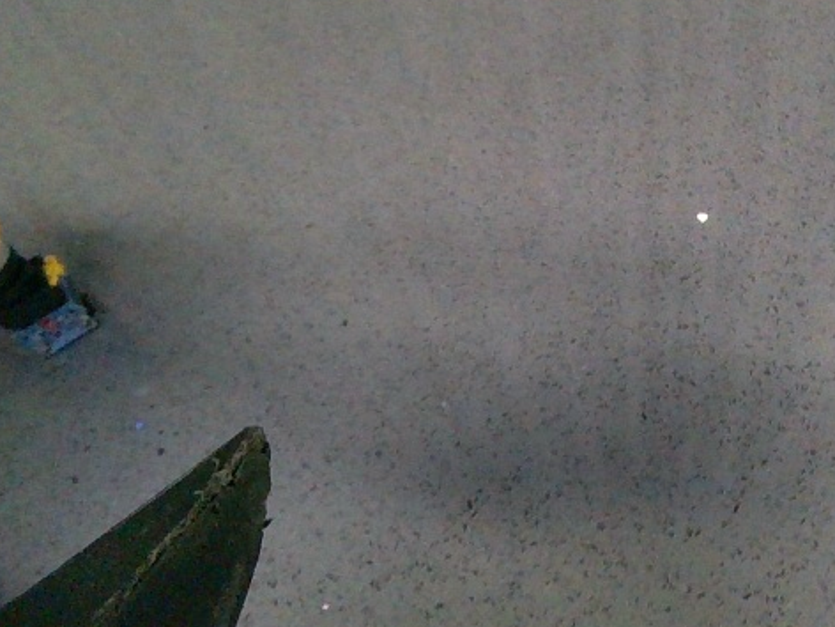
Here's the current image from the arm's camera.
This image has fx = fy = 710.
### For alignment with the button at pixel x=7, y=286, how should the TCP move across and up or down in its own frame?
left by 233 millimeters, down by 85 millimeters

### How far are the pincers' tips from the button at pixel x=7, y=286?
~317 millimeters

